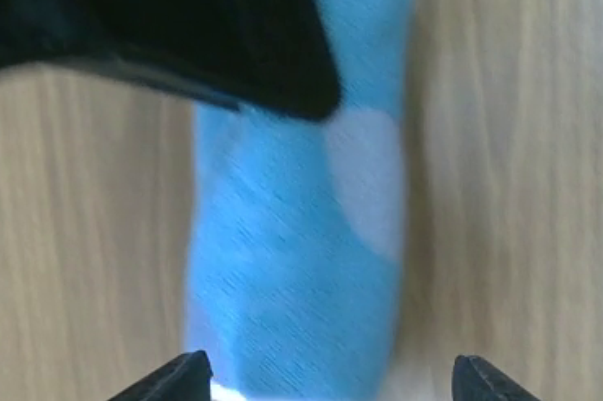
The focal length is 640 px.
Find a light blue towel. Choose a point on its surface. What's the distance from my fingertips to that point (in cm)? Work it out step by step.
Where the fingertips would meet: pixel (330, 365), depth ≈ 14.9 cm
Light blue towel: pixel (294, 269), depth ≈ 16.8 cm
Ahead = object depth − fingertip depth = 16.8 − 14.9 = 1.9 cm
Right of the fingertips ≈ -1.0 cm
Down from the fingertips ≈ -2.3 cm
Straight-line distance = √(ahead² + right² + down²) = √(1.9² + (-1.0)² + (-2.3)²) = 3.1 cm
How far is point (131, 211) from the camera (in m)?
0.242
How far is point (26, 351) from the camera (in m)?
0.263
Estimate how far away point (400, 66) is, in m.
0.186
